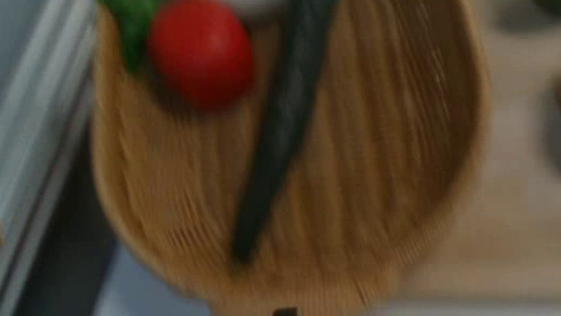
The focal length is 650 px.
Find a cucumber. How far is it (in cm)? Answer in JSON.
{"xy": [288, 105], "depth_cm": 46.7}
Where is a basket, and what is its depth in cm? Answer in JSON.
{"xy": [406, 169], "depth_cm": 46.3}
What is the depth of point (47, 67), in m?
0.616
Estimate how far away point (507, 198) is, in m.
0.456
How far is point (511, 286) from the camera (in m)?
0.439
